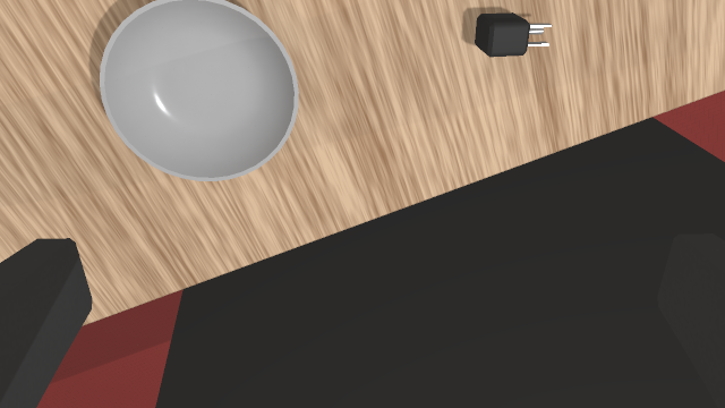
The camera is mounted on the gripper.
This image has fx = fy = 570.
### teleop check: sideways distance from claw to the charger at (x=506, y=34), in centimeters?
Maybe 9 centimeters right.

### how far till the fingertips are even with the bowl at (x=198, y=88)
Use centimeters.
The bowl at (x=198, y=88) is 30 centimeters ahead.

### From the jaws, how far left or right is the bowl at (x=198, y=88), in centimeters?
Should be 12 centimeters left.

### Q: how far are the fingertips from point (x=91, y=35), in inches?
Around 14 inches, I'd say.

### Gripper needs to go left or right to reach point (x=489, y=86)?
My answer: right.

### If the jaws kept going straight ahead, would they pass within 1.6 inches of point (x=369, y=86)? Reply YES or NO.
NO

